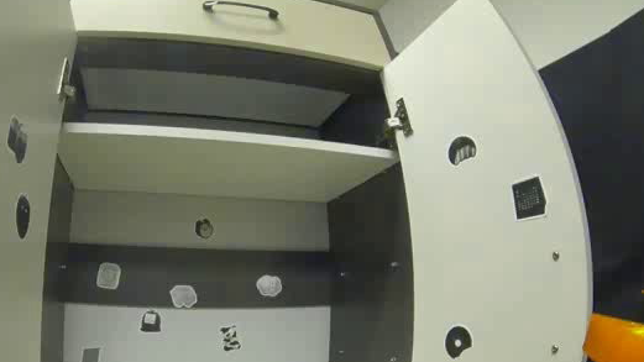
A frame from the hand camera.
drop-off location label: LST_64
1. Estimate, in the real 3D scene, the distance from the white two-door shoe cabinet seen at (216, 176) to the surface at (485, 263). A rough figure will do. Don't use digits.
Forty-two centimetres
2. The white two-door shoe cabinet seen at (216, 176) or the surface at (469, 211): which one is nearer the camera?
The surface at (469, 211)
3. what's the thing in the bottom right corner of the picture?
part of something shiny and orange
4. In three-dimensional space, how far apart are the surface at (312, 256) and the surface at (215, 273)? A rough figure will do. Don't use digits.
Nineteen centimetres
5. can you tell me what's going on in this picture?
it's a view into an open, mostly empty cabinet with a shelf, a drawer above, and black and white stickers on the doors and back panel.
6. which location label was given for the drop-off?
the drop-off label is LST_64.
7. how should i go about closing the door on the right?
push it gently by its outer edge and swing it in on its hinges, keeping clear of the hinge side.
